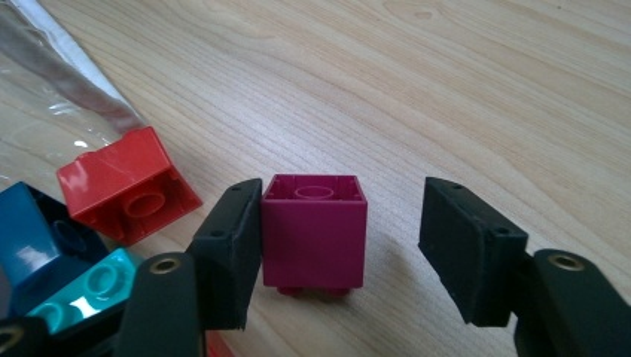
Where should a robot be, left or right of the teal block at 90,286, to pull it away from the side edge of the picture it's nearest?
Right.
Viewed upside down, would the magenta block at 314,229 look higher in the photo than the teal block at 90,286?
No.
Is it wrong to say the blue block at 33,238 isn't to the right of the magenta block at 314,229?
No.
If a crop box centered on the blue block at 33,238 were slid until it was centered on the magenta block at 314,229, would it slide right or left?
Right.
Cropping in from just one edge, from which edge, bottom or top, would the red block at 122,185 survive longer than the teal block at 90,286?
Bottom.
